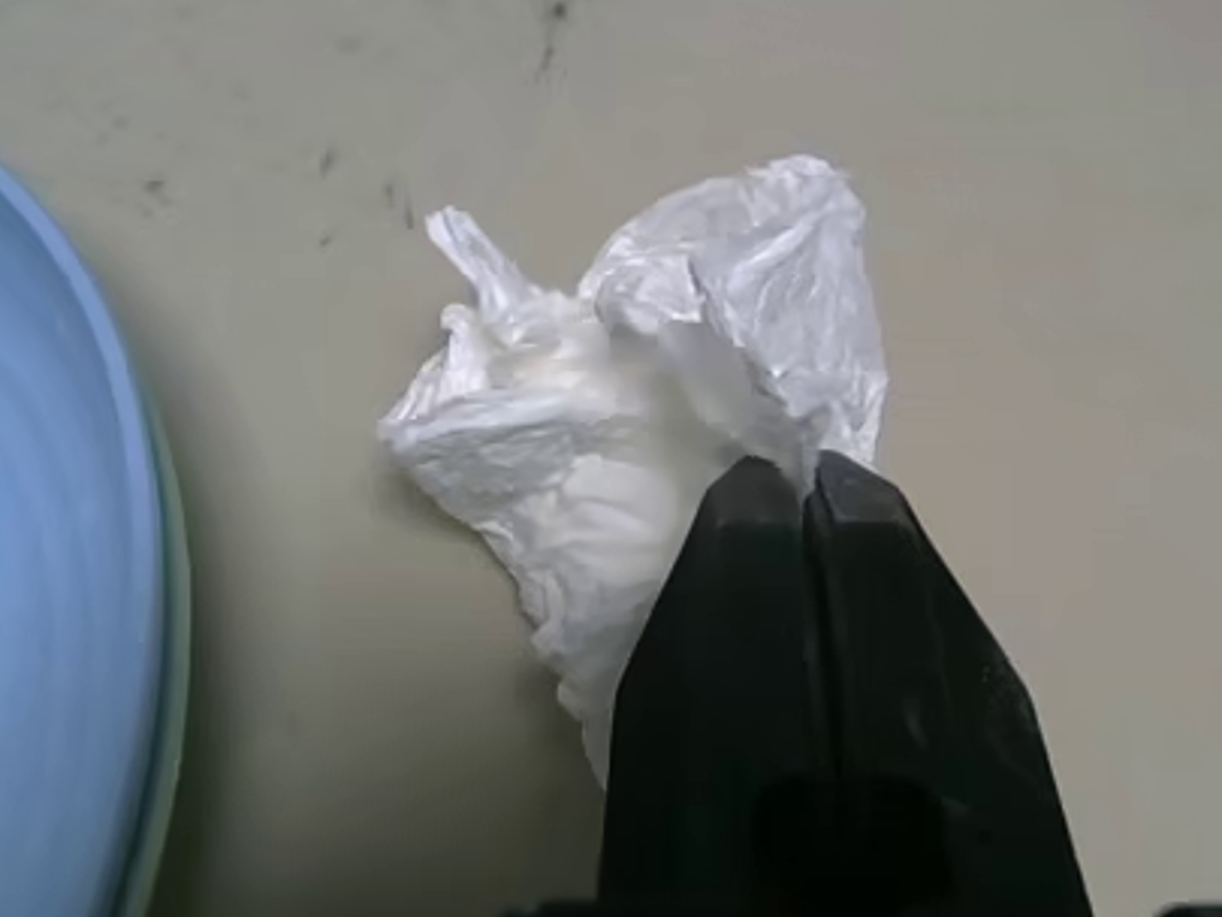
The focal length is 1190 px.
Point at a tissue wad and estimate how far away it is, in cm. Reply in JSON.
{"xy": [650, 375], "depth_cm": 12.6}
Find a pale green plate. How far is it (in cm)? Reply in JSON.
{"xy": [128, 906], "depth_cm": 11.9}
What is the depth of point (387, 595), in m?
0.152
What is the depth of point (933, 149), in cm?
19.3
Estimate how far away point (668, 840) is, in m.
0.076
